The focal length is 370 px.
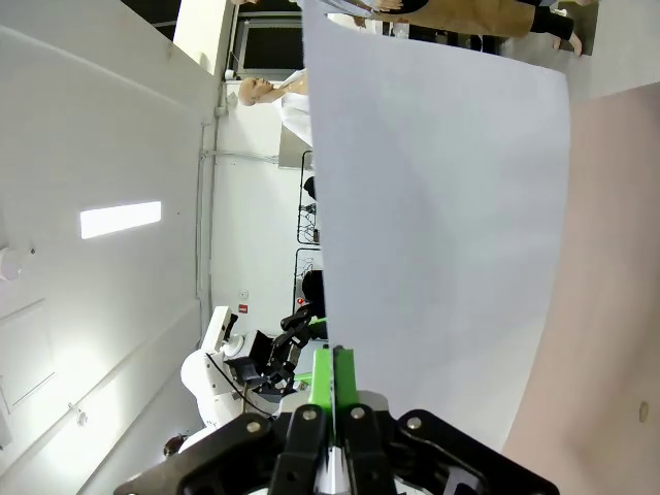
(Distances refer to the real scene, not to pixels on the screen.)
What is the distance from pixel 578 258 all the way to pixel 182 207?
12.936 ft

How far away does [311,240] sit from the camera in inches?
176.49

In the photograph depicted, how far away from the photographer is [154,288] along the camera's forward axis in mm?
3200

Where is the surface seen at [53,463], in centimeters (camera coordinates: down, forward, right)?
(124.6, 155.3, -171.4)

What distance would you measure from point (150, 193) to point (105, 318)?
1184mm

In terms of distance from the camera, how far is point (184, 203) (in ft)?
12.360

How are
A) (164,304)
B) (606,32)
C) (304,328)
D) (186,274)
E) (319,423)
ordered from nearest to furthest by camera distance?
(319,423) < (304,328) < (606,32) < (164,304) < (186,274)

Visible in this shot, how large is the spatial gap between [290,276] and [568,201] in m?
4.359

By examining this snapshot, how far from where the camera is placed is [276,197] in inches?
173.94

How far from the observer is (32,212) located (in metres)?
1.553

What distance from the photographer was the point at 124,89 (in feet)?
7.505

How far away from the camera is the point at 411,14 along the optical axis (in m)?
1.407

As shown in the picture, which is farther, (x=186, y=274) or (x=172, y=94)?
(x=186, y=274)

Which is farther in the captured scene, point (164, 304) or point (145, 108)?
point (164, 304)

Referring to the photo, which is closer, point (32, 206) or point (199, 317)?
point (32, 206)

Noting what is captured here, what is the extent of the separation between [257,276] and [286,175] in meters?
1.308

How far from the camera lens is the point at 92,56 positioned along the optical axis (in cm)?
179.7

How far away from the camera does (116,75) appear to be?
83.73 inches

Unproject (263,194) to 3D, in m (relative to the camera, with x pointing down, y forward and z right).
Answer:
(-0.785, 4.423, -0.855)

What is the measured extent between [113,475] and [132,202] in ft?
7.396

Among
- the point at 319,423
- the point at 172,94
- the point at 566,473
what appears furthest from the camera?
the point at 172,94

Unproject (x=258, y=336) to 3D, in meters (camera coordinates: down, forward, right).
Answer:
(0.121, 0.568, -0.119)

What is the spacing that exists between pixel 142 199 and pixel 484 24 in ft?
9.235
